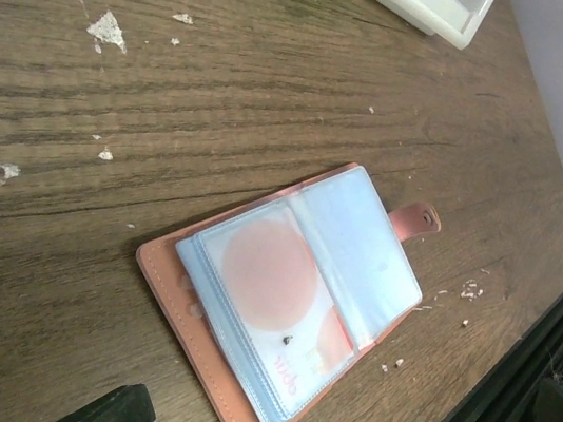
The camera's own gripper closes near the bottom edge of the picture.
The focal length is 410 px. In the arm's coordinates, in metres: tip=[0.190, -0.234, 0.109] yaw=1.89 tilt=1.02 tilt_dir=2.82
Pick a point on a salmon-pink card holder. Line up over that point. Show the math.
Salmon-pink card holder: at (279, 289)
Going straight down, the gripper lands at: (170, 403)
Error right in the picture ≈ 0.042 m
Error up in the picture ≈ 0.050 m
Picture right, in the arm's axes = (cos(yaw), sin(yaw)) = (cos(1.89), sin(1.89)) = (-0.314, 0.949)
Picture up, in the arm's axes = (-sin(yaw), cos(yaw)) = (-0.949, -0.314)
Move = error right × picture right + error up × picture up = 0.042 × (-0.314, 0.949) + 0.050 × (-0.949, -0.314) = (-0.061, 0.024) m
New position = tip + move = (0.190, -0.234) + (-0.061, 0.024) = (0.129, -0.210) m
Distance to move = √((-0.061)² + 0.024²) = 0.066 m
Lined up already (within 0.02 m)? 0.066 ≥ 0.02, so no
